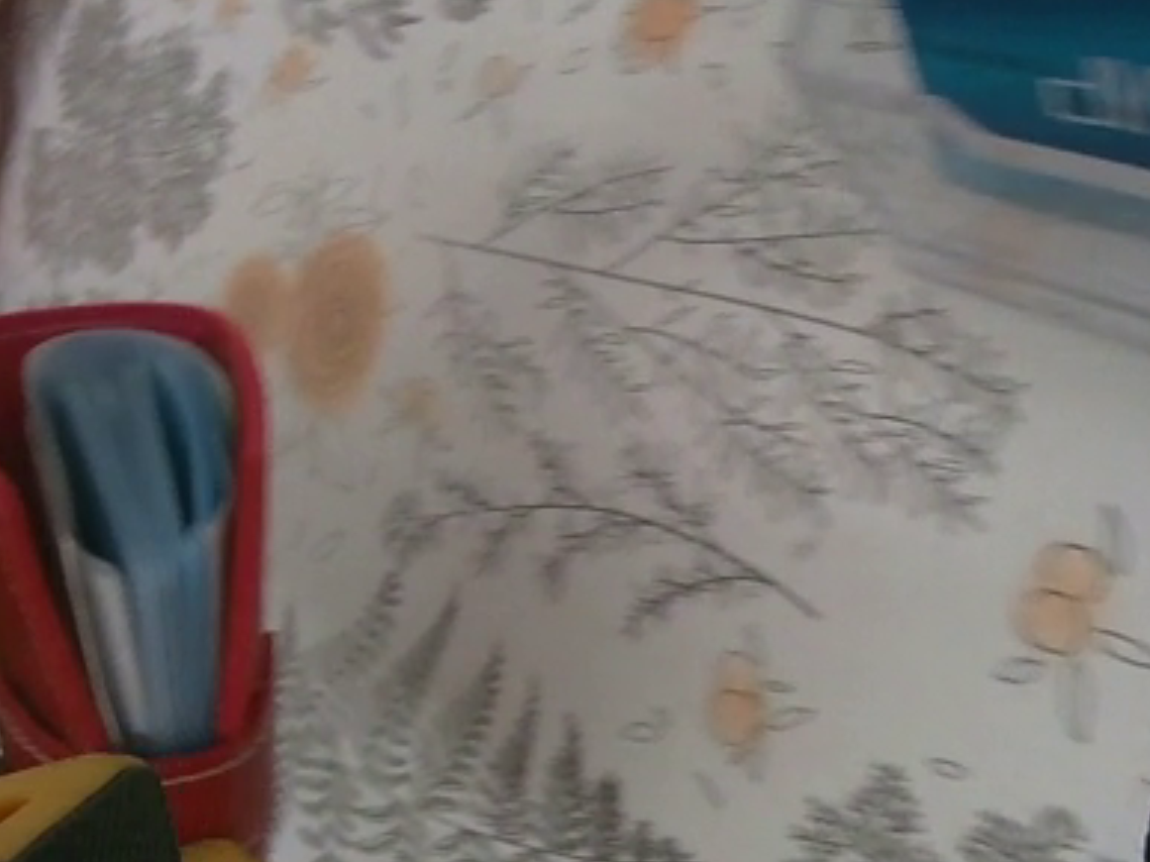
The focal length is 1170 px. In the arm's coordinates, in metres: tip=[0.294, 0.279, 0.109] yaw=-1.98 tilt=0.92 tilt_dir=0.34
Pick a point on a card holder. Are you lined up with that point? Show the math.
Card holder: pixel (105, 539)
Spot straight below the gripper: (1117, 711)
Offset right in the image: about -0.083 m
Offset up in the image: about 0.024 m
Image right, in the arm's axes = (cos(yaw), sin(yaw)) = (cos(-1.98), sin(-1.98)) = (-0.398, -0.917)
Image up, in the arm's axes = (-sin(yaw), cos(yaw)) = (0.917, -0.398)
Move = offset right * image right + offset up * image up = -0.083 * (-0.398, -0.917) + 0.024 * (0.917, -0.398) = (0.055, 0.067) m
New position = tip + move = (0.294, 0.279) + (0.055, 0.067) = (0.349, 0.346) m
Length of the move = sqrt(0.055^2 + 0.067^2) = 0.087 m
Lined up (within 0.02 m)? 0.087 >= 0.02, so no
